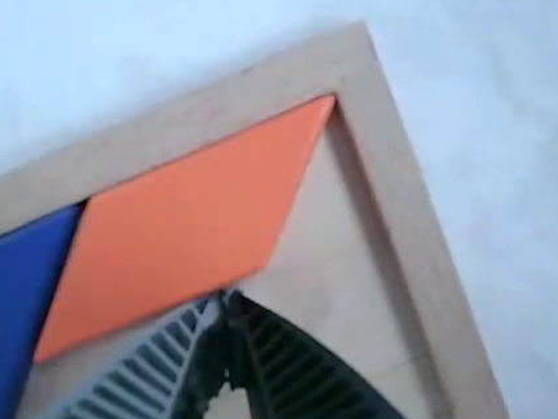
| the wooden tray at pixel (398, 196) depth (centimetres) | 12.7 |
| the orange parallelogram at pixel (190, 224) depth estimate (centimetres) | 12.5 |
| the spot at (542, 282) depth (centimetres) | 13.5 |
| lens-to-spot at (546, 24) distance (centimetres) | 12.3 |
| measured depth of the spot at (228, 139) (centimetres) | 12.2 |
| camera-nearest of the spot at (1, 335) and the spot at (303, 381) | spot at (303, 381) |
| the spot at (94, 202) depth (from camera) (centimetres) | 12.3 |
